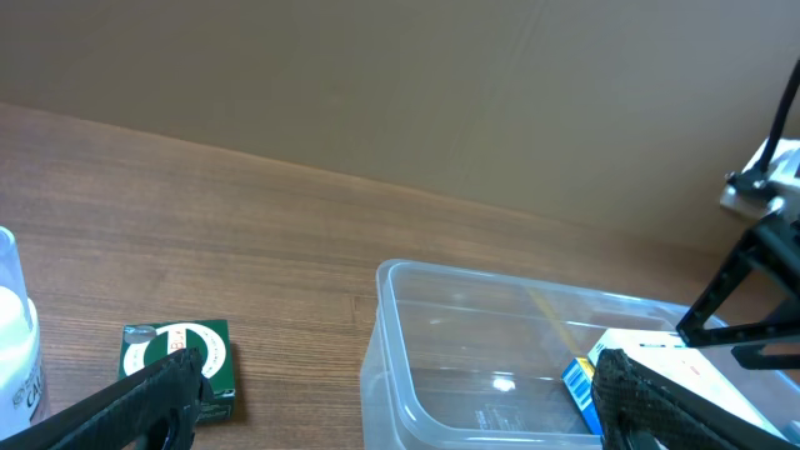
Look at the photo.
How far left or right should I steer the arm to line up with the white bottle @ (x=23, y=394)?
14.4 centimeters left

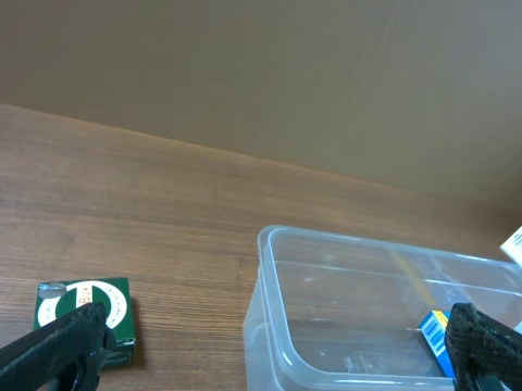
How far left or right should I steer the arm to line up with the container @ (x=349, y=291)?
6.6 centimeters right

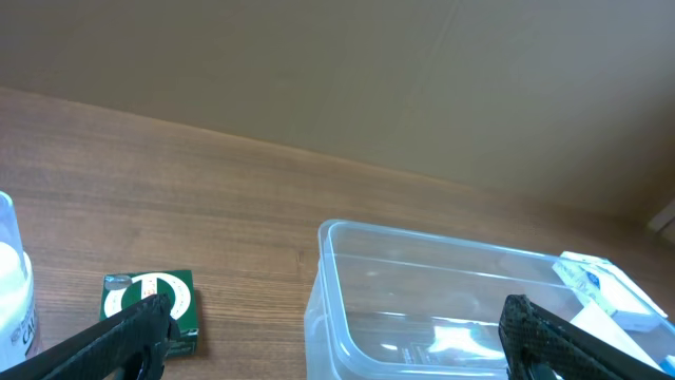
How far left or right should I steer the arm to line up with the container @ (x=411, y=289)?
7.3 centimeters right

